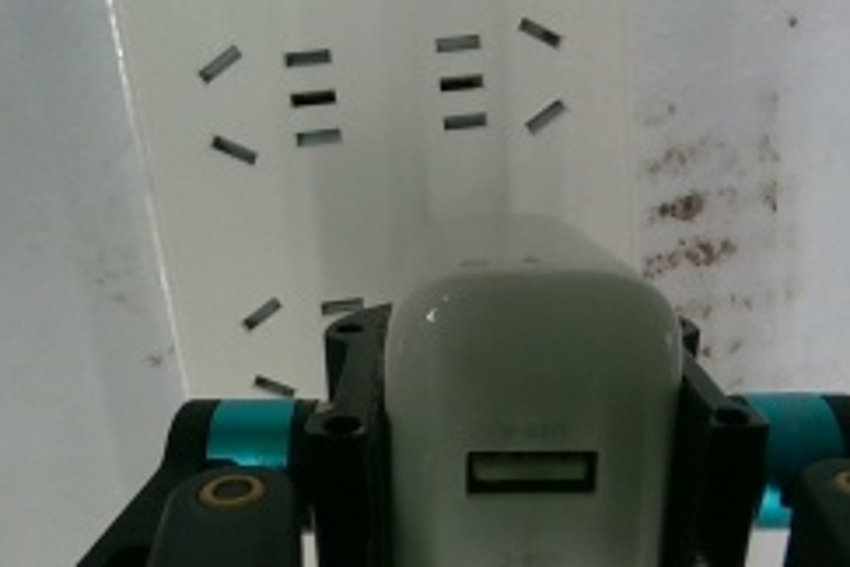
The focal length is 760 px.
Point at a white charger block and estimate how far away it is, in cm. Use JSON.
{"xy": [536, 341], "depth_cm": 8.0}
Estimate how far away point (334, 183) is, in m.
0.131
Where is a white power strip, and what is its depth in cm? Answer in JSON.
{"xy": [383, 92], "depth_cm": 12.8}
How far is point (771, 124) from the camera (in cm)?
16.6
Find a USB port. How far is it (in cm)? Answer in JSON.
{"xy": [498, 470], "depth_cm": 8.4}
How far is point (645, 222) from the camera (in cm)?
16.8
